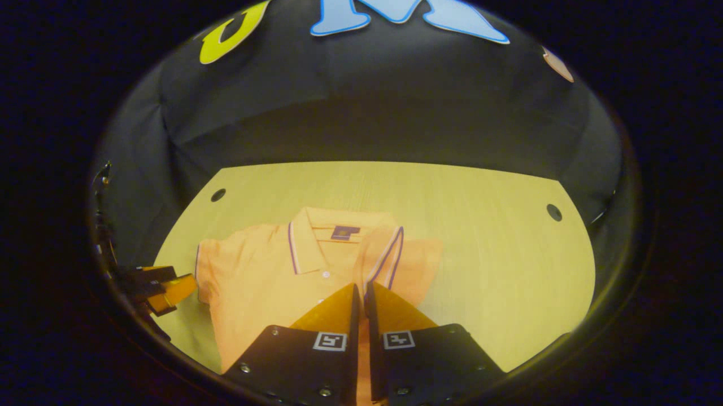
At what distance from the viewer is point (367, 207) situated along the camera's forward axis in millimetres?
316

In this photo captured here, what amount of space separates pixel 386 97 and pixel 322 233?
30.5cm

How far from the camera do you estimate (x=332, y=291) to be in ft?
0.684

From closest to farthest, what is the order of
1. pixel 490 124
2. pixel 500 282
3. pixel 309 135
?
1. pixel 500 282
2. pixel 490 124
3. pixel 309 135

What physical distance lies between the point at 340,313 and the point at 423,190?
0.295 meters

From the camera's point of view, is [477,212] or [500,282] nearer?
[500,282]

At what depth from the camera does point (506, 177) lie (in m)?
0.336

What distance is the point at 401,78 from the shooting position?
24.2cm

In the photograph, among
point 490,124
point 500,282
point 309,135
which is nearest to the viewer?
point 500,282

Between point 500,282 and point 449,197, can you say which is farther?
point 449,197

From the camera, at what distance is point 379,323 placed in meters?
0.082

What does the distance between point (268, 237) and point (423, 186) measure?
1.007 feet

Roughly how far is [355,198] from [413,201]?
0.106m

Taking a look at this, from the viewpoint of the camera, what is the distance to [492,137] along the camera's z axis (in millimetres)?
299

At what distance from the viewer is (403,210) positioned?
302mm

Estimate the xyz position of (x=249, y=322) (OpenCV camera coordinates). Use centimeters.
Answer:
(-15.5, 18.0, 16.2)

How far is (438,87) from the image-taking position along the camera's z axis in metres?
0.241

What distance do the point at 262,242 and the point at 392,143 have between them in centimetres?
34.2

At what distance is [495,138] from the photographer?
29.9 centimetres

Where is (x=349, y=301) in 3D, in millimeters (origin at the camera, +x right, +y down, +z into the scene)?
(-9, 75, 111)

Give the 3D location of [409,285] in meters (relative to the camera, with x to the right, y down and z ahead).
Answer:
(0.059, 0.110, 0.201)

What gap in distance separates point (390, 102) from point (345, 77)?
4.18 inches

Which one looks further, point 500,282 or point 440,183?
point 440,183
